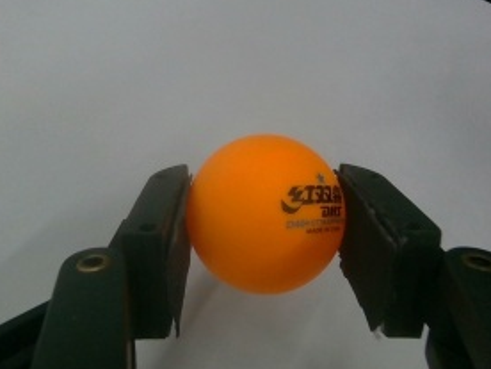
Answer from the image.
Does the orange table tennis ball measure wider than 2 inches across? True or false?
false
